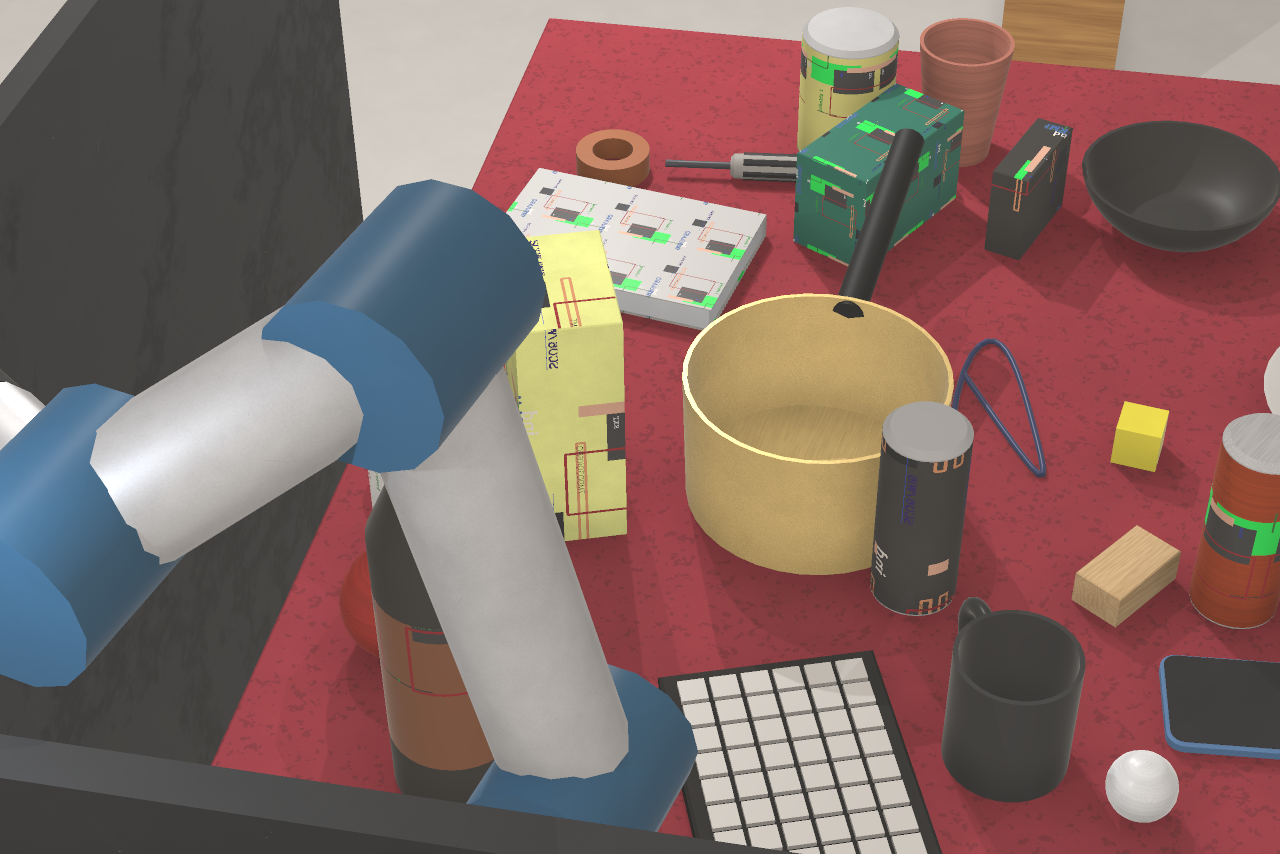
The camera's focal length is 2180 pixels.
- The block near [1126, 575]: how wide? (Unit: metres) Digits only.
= 0.04
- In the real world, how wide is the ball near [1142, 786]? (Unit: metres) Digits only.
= 0.04
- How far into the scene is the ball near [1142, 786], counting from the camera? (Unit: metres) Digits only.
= 1.19
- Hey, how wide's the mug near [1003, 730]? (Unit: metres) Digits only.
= 0.07
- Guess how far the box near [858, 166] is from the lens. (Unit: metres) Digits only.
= 1.57
